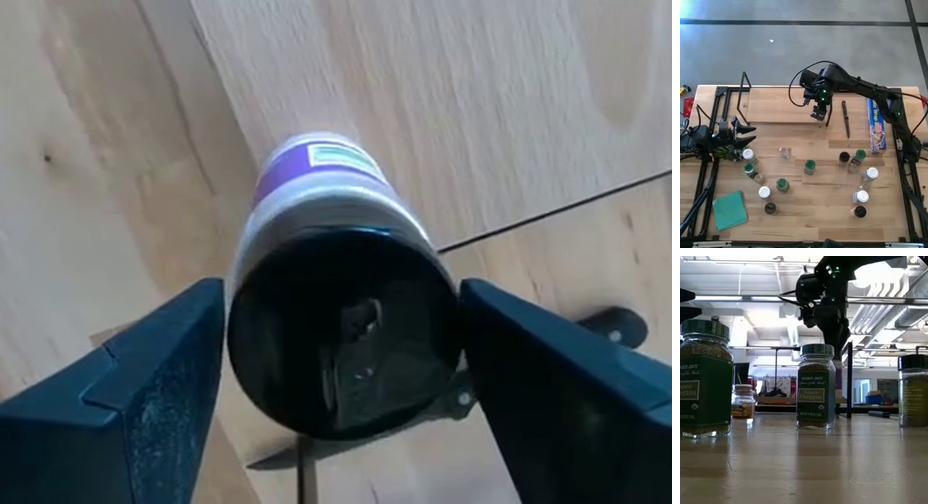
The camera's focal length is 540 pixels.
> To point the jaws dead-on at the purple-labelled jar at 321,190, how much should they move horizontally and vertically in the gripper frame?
0.2 inches to the left / 0.7 inches up
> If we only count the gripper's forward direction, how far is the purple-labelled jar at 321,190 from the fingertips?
0.6 inches
